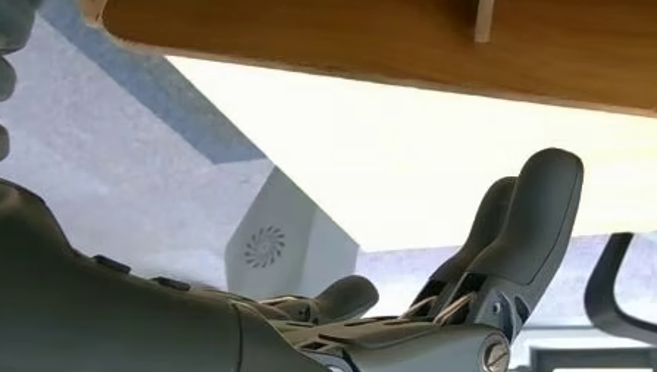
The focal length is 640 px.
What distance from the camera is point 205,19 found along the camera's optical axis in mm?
171

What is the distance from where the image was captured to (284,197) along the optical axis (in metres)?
1.397

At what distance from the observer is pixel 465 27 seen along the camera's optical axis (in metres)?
0.166

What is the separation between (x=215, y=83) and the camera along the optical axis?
1.414ft

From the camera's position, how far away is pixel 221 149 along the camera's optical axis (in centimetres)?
210.7

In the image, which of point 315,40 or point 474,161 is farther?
point 474,161

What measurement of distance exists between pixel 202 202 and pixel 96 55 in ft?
2.721

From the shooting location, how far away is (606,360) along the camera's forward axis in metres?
3.126

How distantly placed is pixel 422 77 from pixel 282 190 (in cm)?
126.0

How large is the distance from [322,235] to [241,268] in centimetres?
18.2

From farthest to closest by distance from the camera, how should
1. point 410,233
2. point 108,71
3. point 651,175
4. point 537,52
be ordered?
point 108,71, point 410,233, point 651,175, point 537,52

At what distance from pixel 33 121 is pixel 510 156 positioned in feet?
6.570

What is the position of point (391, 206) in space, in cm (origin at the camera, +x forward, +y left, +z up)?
(53.9, -5.5, -1.7)

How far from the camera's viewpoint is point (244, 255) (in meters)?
1.378

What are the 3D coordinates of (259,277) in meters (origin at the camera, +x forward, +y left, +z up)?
(1.317, 0.131, -0.181)

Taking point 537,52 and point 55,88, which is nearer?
point 537,52

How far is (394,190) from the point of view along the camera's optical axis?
51.5 centimetres

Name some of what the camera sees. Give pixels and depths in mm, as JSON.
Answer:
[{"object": "organizer", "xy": [638, 16], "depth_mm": 166}]
